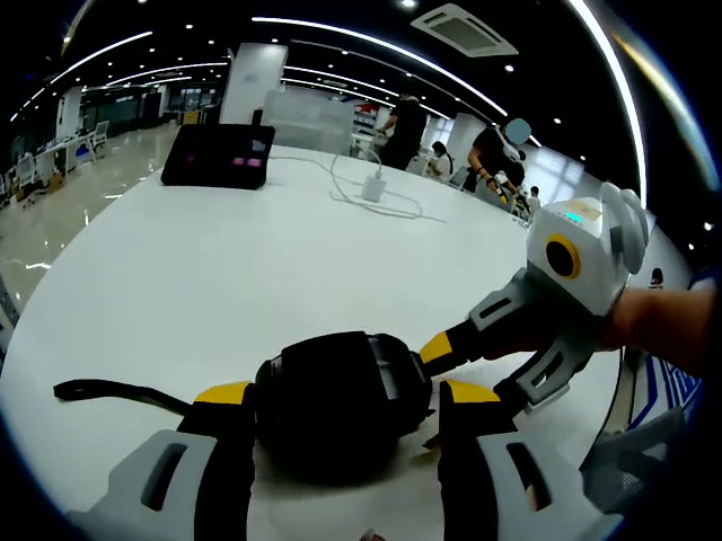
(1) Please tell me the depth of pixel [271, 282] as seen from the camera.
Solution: around 23.3 cm
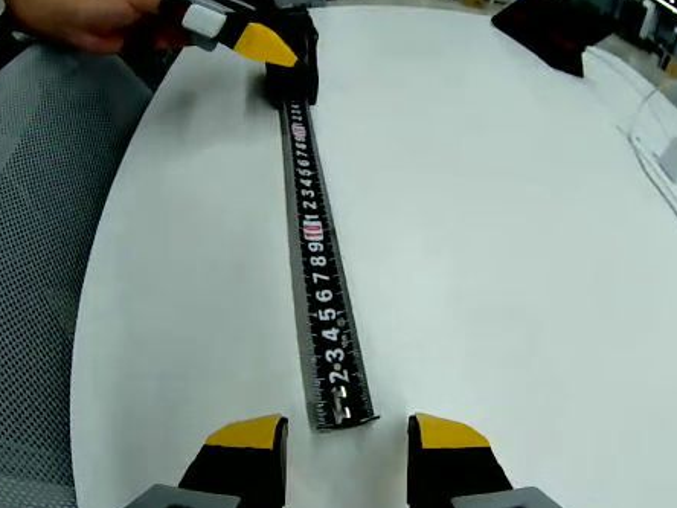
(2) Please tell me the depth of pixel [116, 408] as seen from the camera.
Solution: around 12.9 cm
